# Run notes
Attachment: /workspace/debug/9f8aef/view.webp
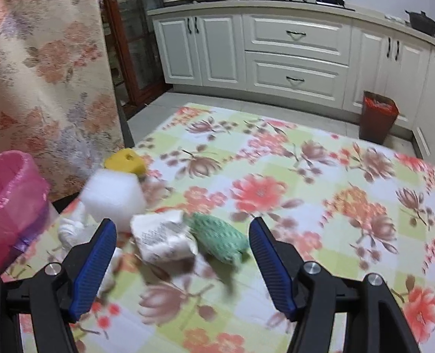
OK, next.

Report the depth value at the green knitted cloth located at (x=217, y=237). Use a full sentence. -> Looking through the camera, the green knitted cloth located at (x=217, y=237) is about 9.2 inches away.
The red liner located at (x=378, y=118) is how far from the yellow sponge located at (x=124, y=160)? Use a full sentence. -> The distance of the yellow sponge located at (x=124, y=160) from the red liner located at (x=378, y=118) is about 56.1 inches.
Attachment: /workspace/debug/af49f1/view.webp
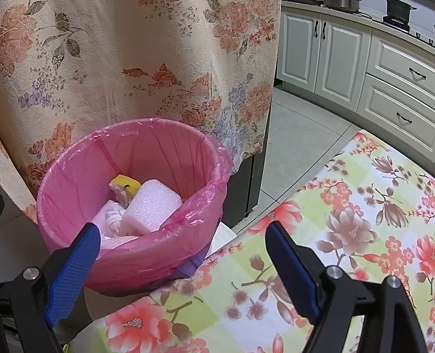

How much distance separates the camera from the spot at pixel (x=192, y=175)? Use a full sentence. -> Judging by eye, the spot at pixel (x=192, y=175) is 14.7 inches from the camera.
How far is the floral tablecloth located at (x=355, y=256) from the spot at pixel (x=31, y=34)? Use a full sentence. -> The direct distance between the floral tablecloth located at (x=355, y=256) and the spot at pixel (x=31, y=34) works out to 19.5 inches.
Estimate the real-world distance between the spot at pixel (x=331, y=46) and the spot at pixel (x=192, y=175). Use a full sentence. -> Measured in 3D, the distance from the spot at pixel (x=331, y=46) to the spot at pixel (x=192, y=175) is 61.5 inches.
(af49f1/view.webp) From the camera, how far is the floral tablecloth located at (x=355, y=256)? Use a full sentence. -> The floral tablecloth located at (x=355, y=256) lies at roughly 9.9 inches from the camera.
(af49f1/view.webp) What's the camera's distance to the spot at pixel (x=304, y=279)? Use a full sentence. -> The spot at pixel (x=304, y=279) is at a depth of 3.1 inches.
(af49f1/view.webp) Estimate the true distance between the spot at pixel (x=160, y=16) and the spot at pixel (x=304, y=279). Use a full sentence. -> The 3D distance between the spot at pixel (x=160, y=16) and the spot at pixel (x=304, y=279) comes to 13.9 inches.
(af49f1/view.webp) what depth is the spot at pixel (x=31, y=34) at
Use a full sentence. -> The spot at pixel (x=31, y=34) lies at roughly 7.1 inches from the camera.
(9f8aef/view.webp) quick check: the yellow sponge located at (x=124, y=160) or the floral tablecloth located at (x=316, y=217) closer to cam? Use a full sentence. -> Of the yellow sponge located at (x=124, y=160) and the floral tablecloth located at (x=316, y=217), nearest the camera position is the floral tablecloth.
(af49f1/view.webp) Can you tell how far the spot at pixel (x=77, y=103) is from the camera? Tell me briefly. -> The depth of the spot at pixel (x=77, y=103) is 11.7 inches.
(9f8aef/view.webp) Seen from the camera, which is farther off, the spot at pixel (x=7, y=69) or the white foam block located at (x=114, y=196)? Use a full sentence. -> From the camera's viewpoint, the farther of the spot at pixel (x=7, y=69) and the white foam block located at (x=114, y=196) is the spot at pixel (x=7, y=69).
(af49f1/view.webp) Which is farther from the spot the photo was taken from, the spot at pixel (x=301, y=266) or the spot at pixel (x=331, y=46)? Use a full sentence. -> Between the spot at pixel (x=301, y=266) and the spot at pixel (x=331, y=46), the greater distance from the camera belongs to the spot at pixel (x=331, y=46).
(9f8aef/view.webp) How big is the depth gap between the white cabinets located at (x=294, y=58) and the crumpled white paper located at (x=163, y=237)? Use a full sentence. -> The distance from the camera to the white cabinets located at (x=294, y=58) exceeds that to the crumpled white paper located at (x=163, y=237) by 44.4 inches.
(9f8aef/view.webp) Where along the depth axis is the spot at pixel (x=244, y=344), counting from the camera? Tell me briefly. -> The spot at pixel (x=244, y=344) sits 7.2 inches from the camera.
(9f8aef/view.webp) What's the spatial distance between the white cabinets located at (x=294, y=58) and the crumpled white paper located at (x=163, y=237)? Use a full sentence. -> The white cabinets located at (x=294, y=58) and the crumpled white paper located at (x=163, y=237) sit about 59.6 inches from each other.
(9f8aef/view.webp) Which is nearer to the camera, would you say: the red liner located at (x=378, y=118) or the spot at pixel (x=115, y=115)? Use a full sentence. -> Between the red liner located at (x=378, y=118) and the spot at pixel (x=115, y=115), the one that comes first in depth is the spot at pixel (x=115, y=115).
